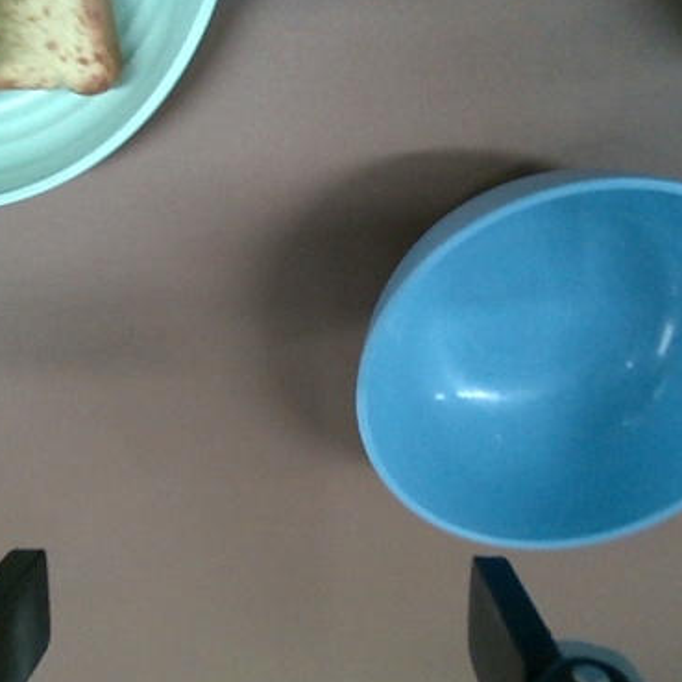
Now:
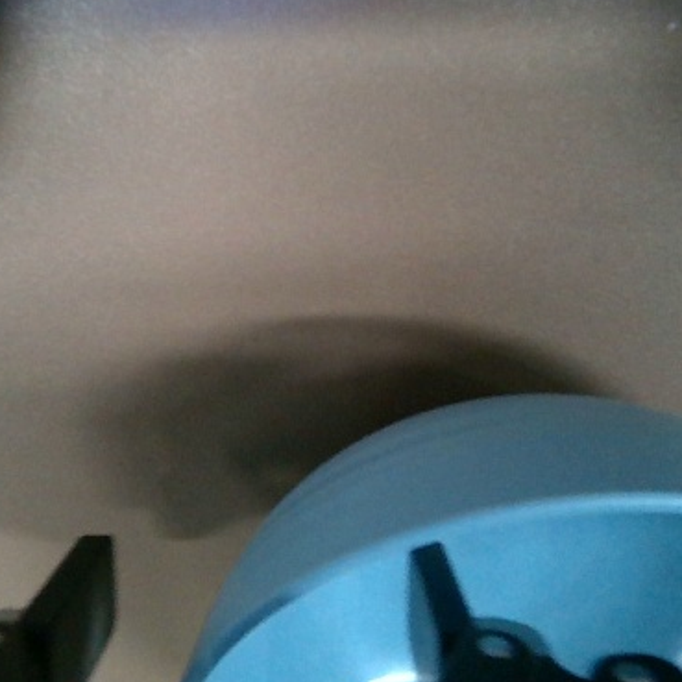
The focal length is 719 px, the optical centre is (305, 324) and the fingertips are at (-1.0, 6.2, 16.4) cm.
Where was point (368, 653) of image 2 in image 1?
[449, 363]
